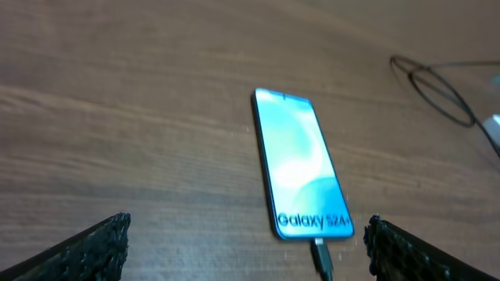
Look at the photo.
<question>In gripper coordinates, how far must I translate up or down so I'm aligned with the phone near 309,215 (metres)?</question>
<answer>Down by 0.073 metres</answer>
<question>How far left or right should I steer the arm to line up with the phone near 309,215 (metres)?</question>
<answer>Right by 0.049 metres</answer>
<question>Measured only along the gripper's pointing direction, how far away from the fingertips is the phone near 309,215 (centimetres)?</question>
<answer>8.8 centimetres</answer>
